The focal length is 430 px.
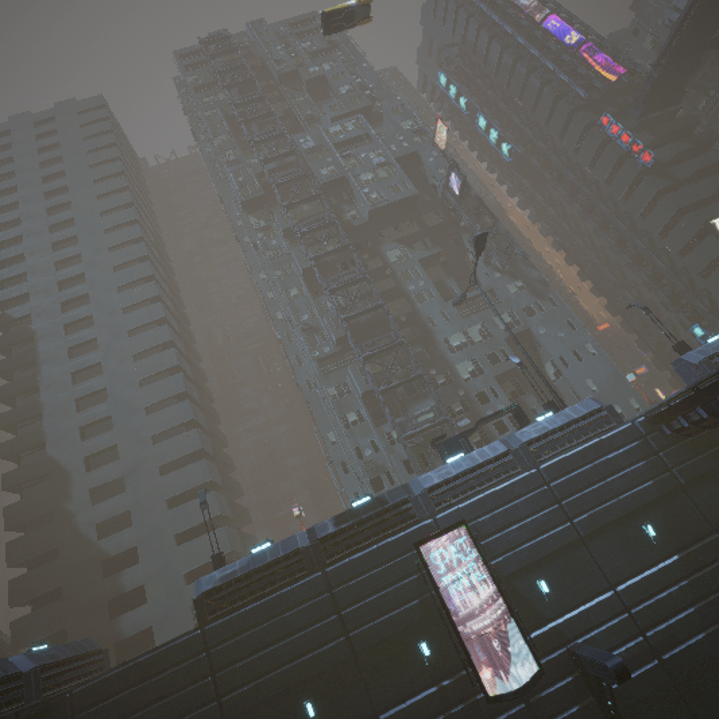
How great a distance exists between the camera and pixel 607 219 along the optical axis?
178ft

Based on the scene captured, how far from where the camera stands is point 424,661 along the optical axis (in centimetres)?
1928

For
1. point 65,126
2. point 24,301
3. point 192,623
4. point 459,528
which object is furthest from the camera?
point 65,126

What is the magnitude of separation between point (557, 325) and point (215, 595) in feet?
122

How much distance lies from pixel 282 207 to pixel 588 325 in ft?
173

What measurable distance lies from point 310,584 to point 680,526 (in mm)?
18030

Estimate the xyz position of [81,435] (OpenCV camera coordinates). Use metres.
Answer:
(-25.47, 6.89, 38.52)

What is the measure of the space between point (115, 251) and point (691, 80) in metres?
68.3

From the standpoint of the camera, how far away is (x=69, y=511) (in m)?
35.4

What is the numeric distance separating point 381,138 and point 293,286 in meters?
25.1

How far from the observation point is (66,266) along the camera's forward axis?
156 ft

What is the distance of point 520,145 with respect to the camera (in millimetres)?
59913

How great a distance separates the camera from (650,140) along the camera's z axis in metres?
50.2

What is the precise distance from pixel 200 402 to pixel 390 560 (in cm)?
2962

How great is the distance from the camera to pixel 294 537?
22.1 m

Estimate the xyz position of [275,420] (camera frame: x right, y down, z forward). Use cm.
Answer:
(-1422, 1016, 7213)

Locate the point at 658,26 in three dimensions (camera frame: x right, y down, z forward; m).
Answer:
(41.65, -46.57, 61.39)

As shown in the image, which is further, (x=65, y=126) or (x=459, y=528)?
(x=65, y=126)

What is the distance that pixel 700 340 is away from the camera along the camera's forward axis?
4152cm

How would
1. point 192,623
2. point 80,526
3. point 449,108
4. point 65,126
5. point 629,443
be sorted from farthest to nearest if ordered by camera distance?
point 449,108 > point 65,126 > point 80,526 > point 192,623 > point 629,443

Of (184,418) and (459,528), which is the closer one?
(459,528)

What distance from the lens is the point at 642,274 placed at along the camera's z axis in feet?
165

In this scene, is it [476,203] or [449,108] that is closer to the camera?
[476,203]
